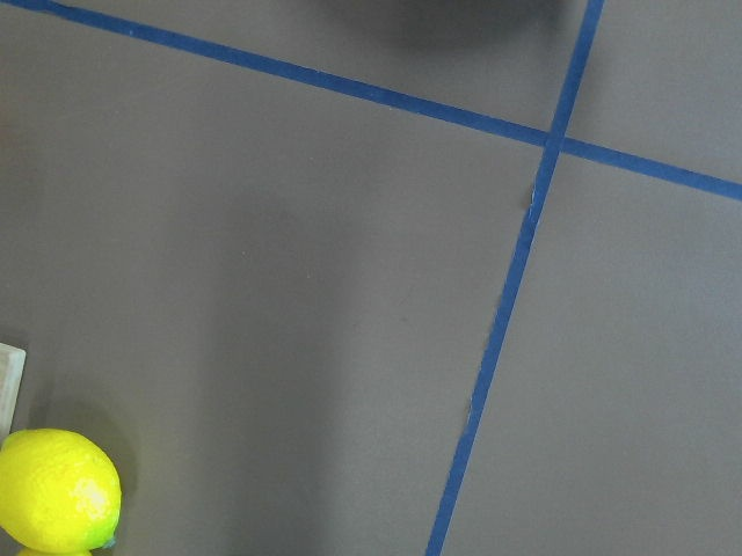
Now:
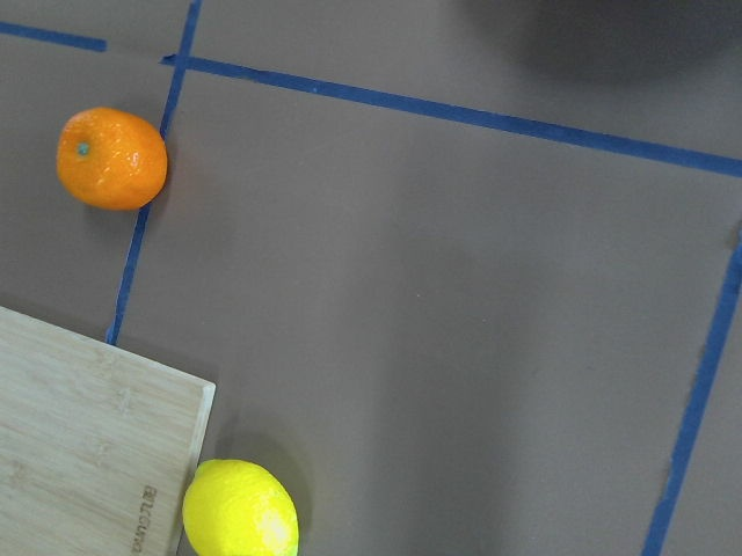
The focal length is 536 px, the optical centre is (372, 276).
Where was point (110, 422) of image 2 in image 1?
out of view
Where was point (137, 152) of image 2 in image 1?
out of view
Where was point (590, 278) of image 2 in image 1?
[406, 235]
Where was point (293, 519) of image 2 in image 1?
[114, 483]
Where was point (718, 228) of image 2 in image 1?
[514, 191]
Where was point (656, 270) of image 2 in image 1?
[463, 228]
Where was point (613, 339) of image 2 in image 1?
[426, 292]
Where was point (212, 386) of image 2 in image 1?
[21, 353]
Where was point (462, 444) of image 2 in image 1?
[288, 396]
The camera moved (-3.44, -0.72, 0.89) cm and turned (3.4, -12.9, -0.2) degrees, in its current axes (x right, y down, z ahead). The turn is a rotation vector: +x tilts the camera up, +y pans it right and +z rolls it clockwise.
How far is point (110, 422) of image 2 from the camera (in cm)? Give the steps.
In image 1: out of view, so can't triangulate
Depth by eye ≈ 41.5 cm
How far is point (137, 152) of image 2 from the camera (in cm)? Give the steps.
In image 1: out of view, so can't triangulate
Depth by eye ≈ 37.4 cm
